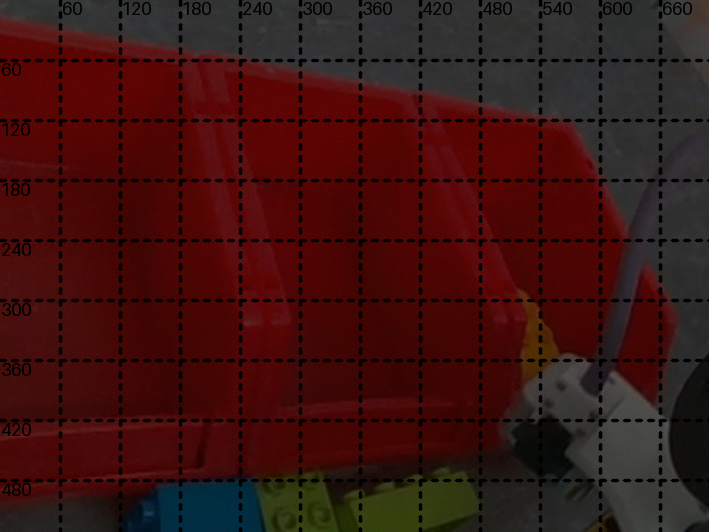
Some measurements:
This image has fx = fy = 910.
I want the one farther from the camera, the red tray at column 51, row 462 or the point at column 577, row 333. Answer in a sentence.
The point at column 577, row 333 is the farther one.
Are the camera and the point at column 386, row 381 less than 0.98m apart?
yes
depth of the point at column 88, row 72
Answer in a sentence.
It's 0.382m away.
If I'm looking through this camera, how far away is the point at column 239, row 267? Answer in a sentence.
It's about 0.344m away.
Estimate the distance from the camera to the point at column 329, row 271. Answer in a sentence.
The camera is 0.475m from the point at column 329, row 271.
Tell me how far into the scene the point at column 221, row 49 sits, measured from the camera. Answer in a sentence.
Its depth is about 0.539m.
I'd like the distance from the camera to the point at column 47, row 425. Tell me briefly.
Looks like 0.308m.
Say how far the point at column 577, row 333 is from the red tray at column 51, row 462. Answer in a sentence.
I get 0.308m.
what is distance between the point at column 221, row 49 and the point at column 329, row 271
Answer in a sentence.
It comes to 0.162m.
